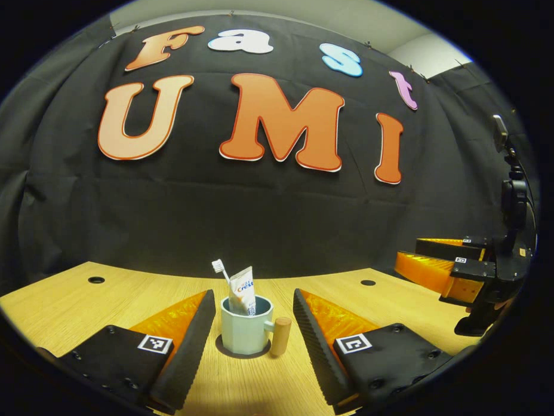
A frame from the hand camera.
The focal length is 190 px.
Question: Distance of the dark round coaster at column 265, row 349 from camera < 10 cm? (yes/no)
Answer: no

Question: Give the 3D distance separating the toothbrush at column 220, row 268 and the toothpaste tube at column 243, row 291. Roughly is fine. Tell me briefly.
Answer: Around 8 cm.

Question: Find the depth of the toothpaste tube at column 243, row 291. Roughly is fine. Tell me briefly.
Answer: Maybe 22 cm.

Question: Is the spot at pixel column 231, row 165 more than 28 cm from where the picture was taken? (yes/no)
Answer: yes

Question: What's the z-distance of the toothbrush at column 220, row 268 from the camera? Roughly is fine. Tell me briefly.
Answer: Depth: 28 cm.

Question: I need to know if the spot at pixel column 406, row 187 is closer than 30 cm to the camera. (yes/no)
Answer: no

